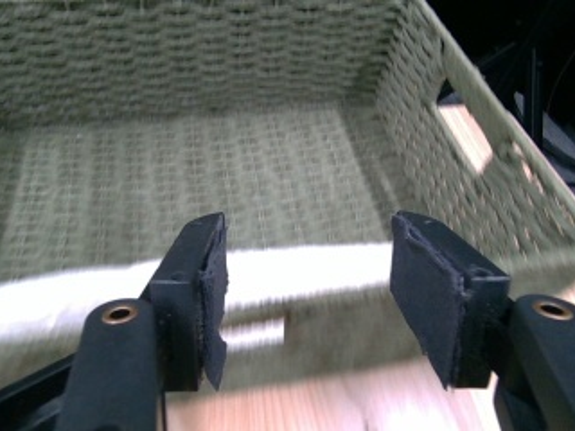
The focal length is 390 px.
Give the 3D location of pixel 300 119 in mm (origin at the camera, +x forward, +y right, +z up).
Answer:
(388, 13, 95)

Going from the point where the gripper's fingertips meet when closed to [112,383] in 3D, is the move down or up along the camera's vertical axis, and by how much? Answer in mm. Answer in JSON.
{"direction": "down", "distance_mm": 16}

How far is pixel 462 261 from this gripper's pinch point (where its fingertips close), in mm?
46

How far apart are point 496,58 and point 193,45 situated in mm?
1216

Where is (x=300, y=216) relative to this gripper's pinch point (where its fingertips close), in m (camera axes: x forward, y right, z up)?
(0.207, 0.005, 0.006)

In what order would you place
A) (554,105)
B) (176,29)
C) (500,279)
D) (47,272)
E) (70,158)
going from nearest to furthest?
(500,279) → (47,272) → (176,29) → (70,158) → (554,105)

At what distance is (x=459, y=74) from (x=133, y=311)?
0.897 feet

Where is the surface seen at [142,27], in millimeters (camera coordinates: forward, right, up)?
(300, -113, 147)

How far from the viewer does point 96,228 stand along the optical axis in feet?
0.972

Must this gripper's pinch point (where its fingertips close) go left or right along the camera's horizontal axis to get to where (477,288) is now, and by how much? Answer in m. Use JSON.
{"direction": "right", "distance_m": 0.028}

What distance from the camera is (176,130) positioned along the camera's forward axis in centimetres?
36.3

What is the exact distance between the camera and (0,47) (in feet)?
0.943

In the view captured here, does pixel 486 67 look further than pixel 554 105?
No

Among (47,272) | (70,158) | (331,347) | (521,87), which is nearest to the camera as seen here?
(331,347)

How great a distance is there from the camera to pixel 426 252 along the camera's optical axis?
0.277 feet

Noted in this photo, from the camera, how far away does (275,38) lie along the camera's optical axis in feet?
1.090

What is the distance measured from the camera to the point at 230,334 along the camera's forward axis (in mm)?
162

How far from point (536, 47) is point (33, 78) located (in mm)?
1283

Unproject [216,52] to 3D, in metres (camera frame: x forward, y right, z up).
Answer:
(0.330, -0.061, 0.139)

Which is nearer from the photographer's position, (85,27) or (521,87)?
(85,27)

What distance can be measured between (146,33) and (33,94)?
0.370ft

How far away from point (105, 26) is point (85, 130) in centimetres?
10.1

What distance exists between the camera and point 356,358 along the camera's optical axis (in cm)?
23.3

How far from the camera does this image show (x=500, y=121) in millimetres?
236

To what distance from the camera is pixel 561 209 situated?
0.662 ft

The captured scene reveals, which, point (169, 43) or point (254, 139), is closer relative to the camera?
point (169, 43)

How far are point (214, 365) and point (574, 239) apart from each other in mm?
195
